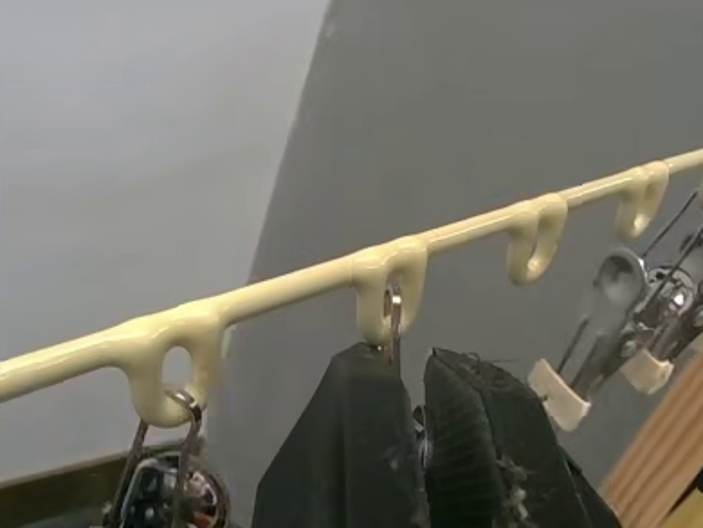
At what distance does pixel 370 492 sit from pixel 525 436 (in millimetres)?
20

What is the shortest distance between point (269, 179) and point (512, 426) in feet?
2.908

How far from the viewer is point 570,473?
72mm

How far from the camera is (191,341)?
3.66 inches

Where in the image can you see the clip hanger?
[318, 276]

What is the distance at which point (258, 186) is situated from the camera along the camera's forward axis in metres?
0.943

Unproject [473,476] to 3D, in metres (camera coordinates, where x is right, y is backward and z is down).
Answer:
(0.012, -0.071, 0.022)

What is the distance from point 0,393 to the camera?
8.1 centimetres

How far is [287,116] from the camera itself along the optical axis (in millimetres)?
894

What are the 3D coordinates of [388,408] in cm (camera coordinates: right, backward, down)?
(0.4, -7.6, 1.6)

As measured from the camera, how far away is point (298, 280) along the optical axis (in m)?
0.099

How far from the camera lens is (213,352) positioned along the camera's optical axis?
0.309 feet

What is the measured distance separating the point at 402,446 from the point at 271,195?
2.895 feet

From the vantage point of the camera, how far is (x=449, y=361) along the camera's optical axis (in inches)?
3.65
